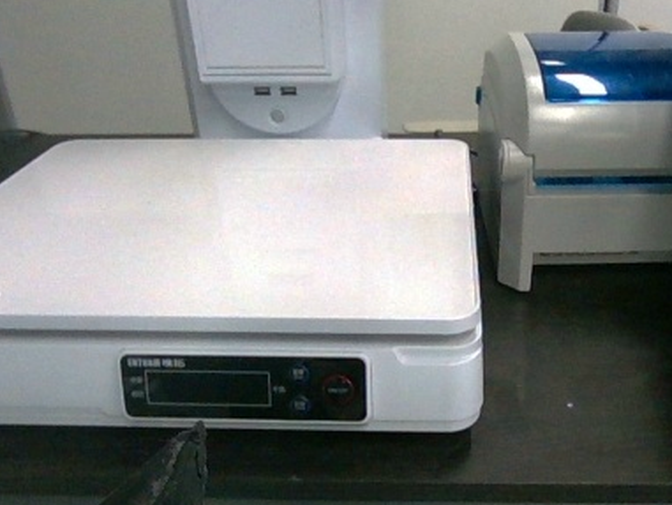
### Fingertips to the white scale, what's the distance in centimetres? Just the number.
34.6

